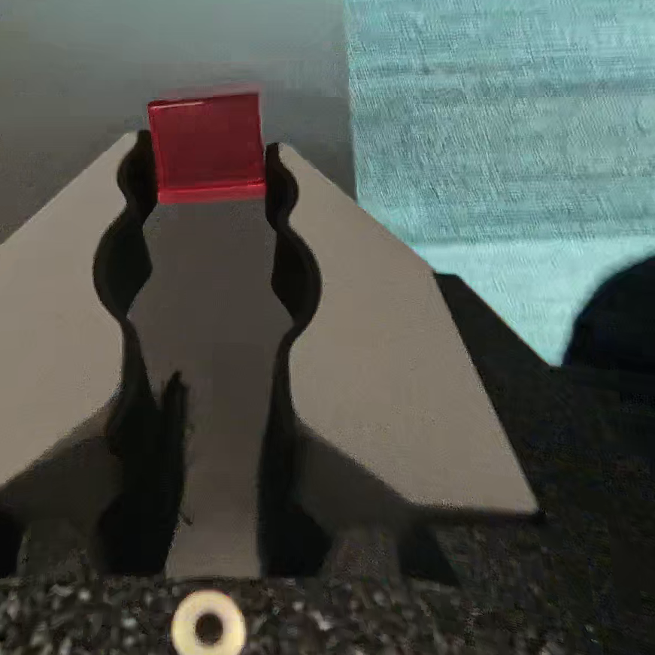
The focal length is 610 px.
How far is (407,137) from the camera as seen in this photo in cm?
102.9

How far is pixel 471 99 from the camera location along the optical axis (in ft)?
3.430

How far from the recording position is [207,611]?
0.186 feet

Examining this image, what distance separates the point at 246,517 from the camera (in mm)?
251

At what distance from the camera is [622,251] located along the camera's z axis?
1.082m

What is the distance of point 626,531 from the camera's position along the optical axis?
0.073 m

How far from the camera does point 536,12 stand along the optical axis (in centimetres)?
106.1

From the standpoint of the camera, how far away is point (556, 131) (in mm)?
1066
